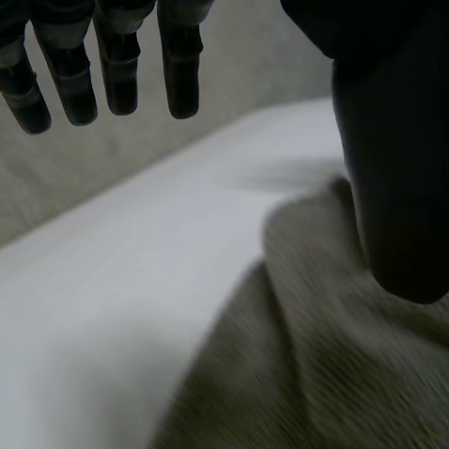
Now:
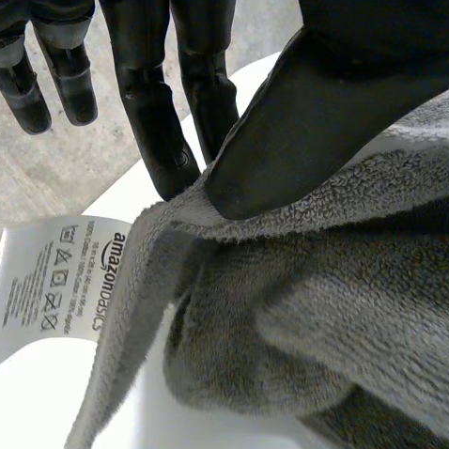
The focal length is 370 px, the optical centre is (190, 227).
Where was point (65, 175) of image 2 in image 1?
[47, 176]
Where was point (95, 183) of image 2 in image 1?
[77, 191]
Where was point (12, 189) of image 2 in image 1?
out of view
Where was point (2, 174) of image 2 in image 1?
out of view
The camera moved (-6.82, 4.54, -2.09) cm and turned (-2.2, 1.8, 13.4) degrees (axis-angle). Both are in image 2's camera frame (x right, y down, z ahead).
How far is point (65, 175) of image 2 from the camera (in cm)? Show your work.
In image 1: (47, 176)
Lens distortion: small
Without the rotation = (47, 176) rotated by (2.2, -1.8, -13.4) degrees = (23, 197)
Parallax in x = 23 - 65 = -42 px
Pixels from centre = 23 - 190 = -167 px
Depth = (focal length × move right - pixels from centre × move ahead) / parallax = (370 × (-6.82) - (-167) × (-2.09)) / (-42) = (-2523.4 - 349.03) / (-42) = -2872.43 / (-42) = 68.4 cm
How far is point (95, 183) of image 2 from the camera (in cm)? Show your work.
In image 1: (77, 191)
Lens distortion: small
Without the rotation = (77, 191) rotated by (2.2, -1.8, -13.4) degrees = (57, 205)
Parallax in x = 57 - 95 = -38 px
Pixels from centre = 57 - 190 = -133 px
Depth = (focal length × move right - pixels from centre × move ahead) / parallax = (370 × (-6.82) - (-133) × (-2.09)) / (-38) = (-2523.4 - 277.97) / (-38) = -2801.37 / (-38) = 73.7 cm
